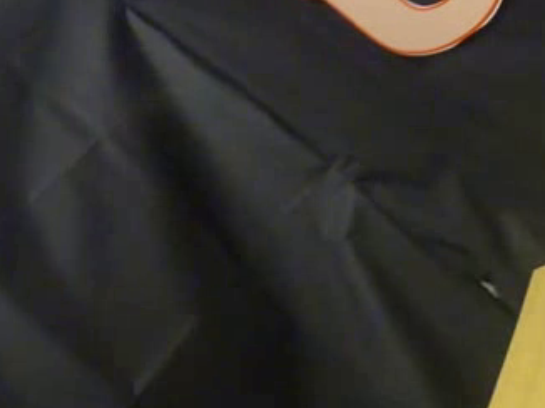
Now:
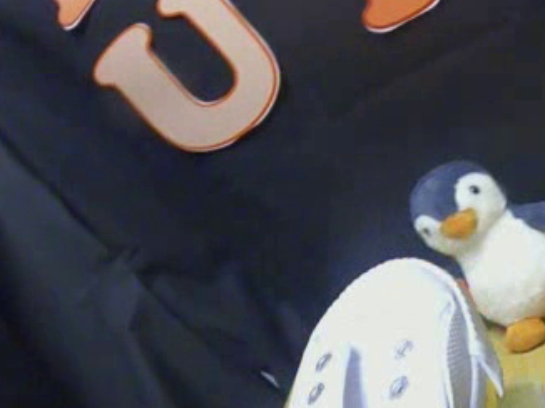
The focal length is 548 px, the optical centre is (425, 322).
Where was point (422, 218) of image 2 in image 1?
out of view
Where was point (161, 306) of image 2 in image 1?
[380, 214]
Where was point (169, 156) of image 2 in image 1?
[385, 62]
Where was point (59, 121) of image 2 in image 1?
[254, 38]
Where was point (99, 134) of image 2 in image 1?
[301, 48]
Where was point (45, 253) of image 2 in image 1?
[254, 167]
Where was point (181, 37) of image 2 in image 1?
out of view
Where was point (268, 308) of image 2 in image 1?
[489, 215]
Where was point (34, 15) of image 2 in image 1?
out of view
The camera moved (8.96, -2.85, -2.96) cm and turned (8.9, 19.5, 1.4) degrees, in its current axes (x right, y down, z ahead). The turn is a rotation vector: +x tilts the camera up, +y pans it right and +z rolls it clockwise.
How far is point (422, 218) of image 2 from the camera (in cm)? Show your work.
Same point in image 1: out of view, so can't triangulate
Depth by eye ≈ 55.3 cm
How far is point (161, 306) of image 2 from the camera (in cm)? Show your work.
Same point in image 1: (380, 214)
Lens distortion: too large to triangulate
Depth by eye ≈ 98.5 cm
